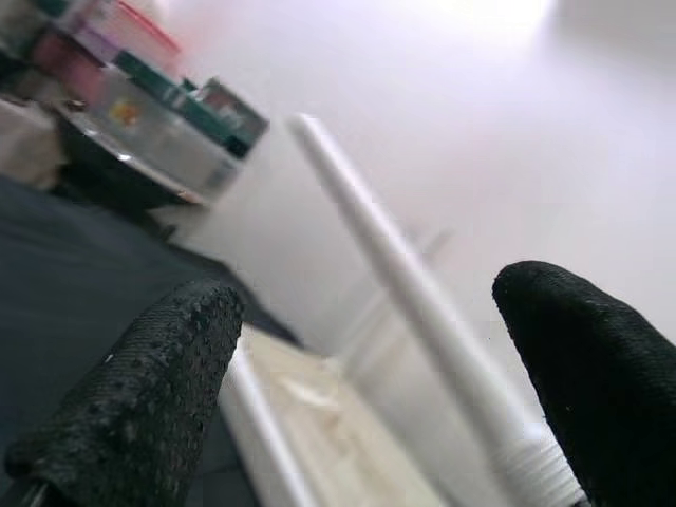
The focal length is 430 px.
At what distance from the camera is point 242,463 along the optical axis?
1.485 feet

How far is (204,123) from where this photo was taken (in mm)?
1015

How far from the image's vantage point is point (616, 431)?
6.6 cm

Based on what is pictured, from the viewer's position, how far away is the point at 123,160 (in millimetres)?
931

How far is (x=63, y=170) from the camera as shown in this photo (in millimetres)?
931

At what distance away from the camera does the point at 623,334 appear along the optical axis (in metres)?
0.069

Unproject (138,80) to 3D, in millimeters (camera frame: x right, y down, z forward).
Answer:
(-446, -382, 947)

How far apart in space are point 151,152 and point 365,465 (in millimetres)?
785

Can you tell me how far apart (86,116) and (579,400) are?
3.933 ft

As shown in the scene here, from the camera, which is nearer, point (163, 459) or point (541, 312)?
point (163, 459)

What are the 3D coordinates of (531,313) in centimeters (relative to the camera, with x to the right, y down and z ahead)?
(4.1, 1.3, 9.0)

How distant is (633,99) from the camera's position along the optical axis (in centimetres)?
86.8

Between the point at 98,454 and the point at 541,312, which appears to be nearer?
the point at 98,454

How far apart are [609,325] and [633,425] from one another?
16 millimetres

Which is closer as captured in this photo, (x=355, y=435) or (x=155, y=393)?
(x=155, y=393)

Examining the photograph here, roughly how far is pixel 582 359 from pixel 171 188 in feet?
3.477

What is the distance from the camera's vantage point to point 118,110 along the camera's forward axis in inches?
39.22

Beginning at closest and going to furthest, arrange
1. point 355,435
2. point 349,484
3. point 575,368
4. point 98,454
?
point 98,454 < point 575,368 < point 349,484 < point 355,435

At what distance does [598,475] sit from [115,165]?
104.9 centimetres

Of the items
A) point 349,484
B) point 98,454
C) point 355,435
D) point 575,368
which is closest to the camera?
point 98,454

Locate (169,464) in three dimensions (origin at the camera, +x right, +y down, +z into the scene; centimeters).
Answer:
(-2.6, 3.3, 6.6)

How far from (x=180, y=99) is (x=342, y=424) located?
77.3 cm

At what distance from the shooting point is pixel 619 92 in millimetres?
880
